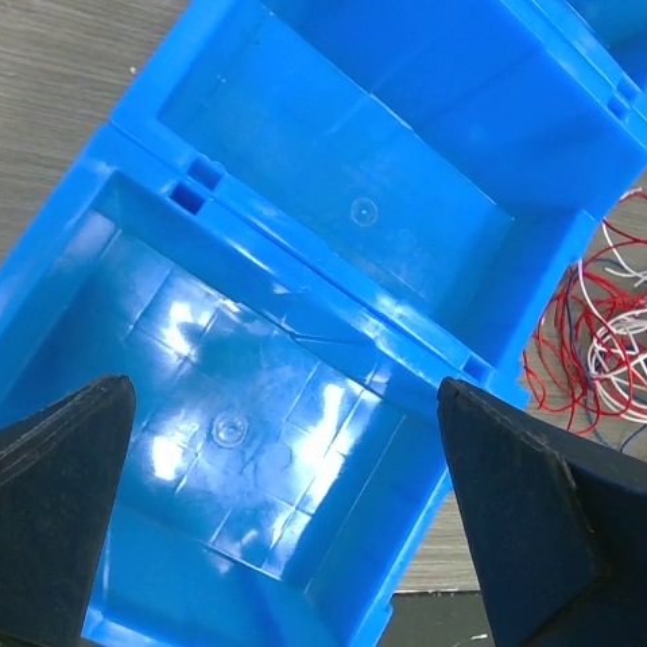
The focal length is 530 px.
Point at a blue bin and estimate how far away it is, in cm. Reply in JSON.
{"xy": [329, 212], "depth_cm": 31.5}
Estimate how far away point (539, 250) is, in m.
0.317
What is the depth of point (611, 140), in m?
0.254
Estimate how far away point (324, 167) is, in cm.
31.3
